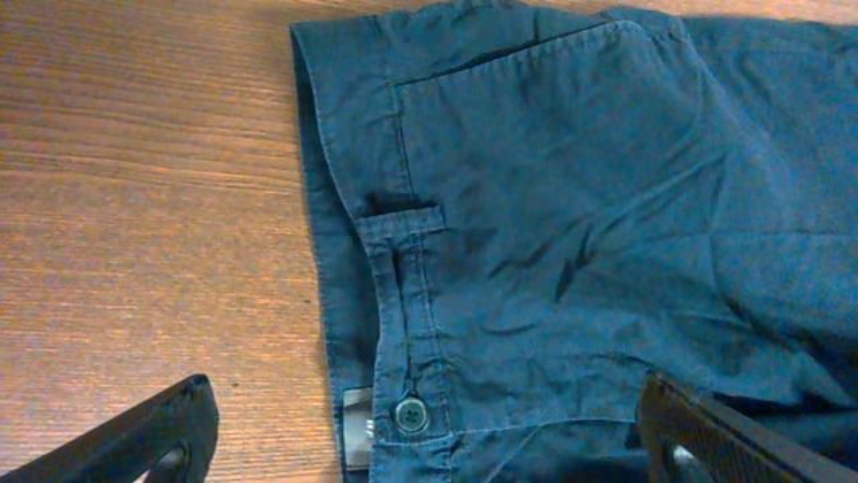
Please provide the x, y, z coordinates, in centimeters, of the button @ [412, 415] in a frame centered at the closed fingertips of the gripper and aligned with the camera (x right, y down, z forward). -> -0.8, 5.0, 11.5
